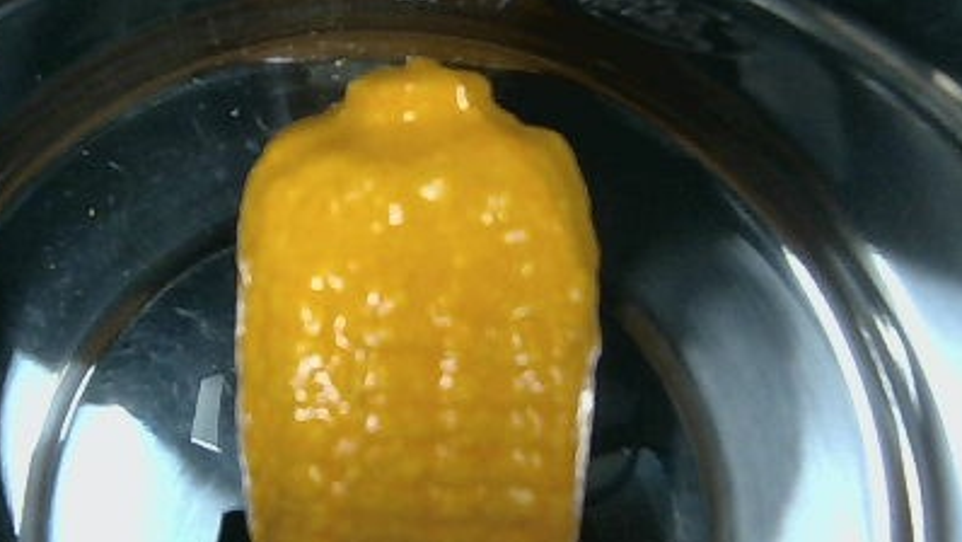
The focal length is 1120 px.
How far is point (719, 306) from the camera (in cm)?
20.6
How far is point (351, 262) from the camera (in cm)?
13.1
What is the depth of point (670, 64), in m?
0.175
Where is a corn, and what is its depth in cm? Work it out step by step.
Pixel: (416, 243)
Opposite edges: (240, 406), (590, 406)
Apparent size = 590 - 240 = 350 px
Actual size: about 4.2 cm
Depth = focal length * actual size / apparent size = 1120 * 4.2 / 350 = 13.4 cm
